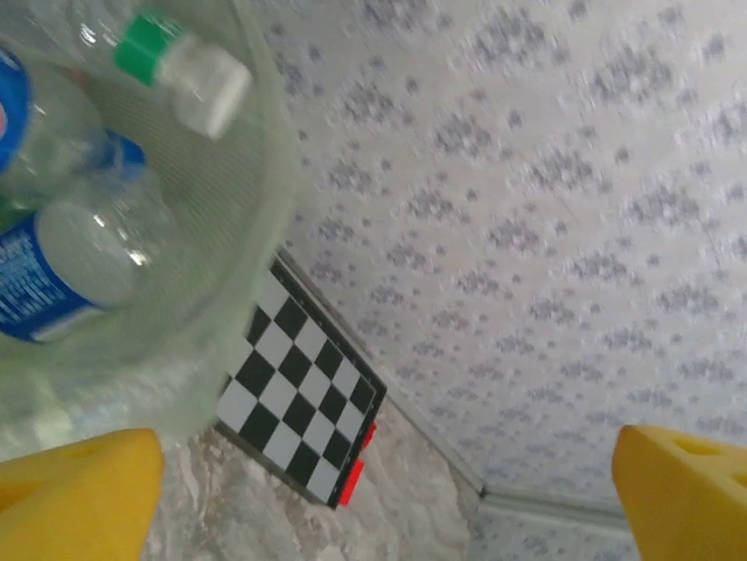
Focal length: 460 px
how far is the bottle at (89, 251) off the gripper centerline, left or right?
left 0.133 m
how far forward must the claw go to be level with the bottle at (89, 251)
about 0.119 m
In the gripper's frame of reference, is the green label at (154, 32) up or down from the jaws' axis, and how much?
up 0.085 m
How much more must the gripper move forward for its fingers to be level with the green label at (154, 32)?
about 0.157 m
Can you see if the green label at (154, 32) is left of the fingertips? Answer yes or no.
yes
